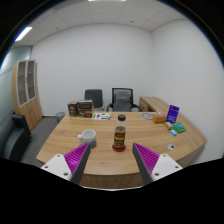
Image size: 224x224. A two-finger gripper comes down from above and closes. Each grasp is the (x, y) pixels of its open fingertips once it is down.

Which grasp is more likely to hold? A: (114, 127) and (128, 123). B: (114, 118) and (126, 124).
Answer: B

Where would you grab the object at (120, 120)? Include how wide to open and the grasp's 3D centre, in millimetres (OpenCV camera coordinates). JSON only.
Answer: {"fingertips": [[114, 120], [127, 121]], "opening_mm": 67, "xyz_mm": [44, 51, 448]}

